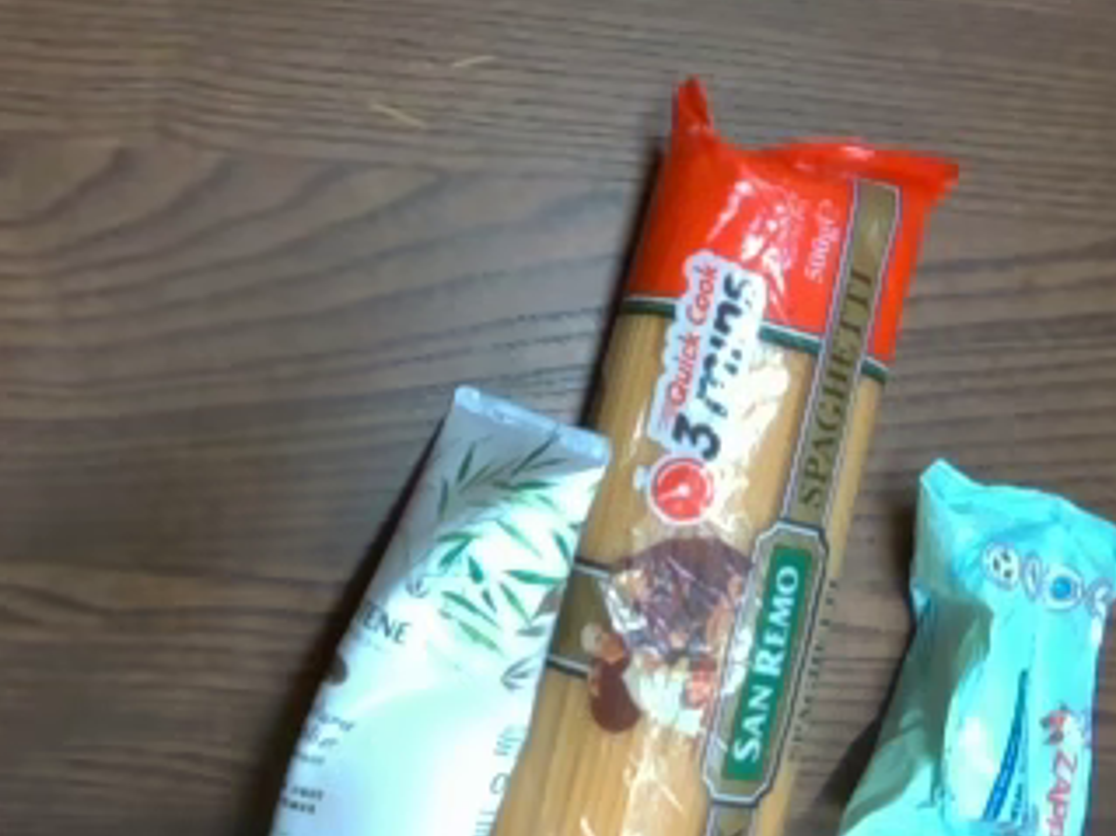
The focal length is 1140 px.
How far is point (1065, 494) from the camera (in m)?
0.372
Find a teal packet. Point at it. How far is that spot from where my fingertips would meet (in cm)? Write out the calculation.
Where the fingertips would meet: at (559, 829), depth ≈ 9.5 cm
Teal packet: at (967, 809), depth ≈ 31.1 cm
Ahead = object depth − fingertip depth = 31.1 − 9.5 = 21.6 cm
Right of the fingertips ≈ 11.0 cm
Down from the fingertips ≈ 7.1 cm
Straight-line distance = √(ahead² + right² + down²) = √(21.6² + 11.0² + 7.1²) = 25.3 cm
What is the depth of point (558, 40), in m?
0.354
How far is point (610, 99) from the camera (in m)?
0.356
